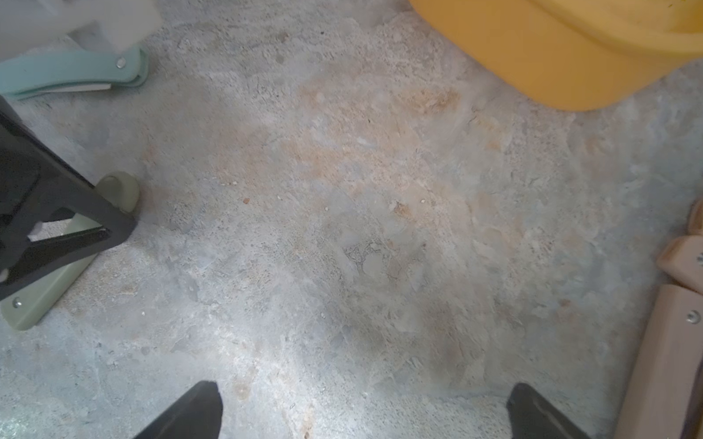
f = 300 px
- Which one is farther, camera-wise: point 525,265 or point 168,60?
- Point 168,60
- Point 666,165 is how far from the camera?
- 15.0 cm
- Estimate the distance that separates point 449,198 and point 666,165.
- 11.2 cm
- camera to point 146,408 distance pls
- 16.9 cm
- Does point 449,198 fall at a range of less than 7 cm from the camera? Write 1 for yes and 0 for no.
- 0
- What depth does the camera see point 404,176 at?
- 16.9 cm
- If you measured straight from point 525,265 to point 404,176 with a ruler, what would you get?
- 7.8 cm
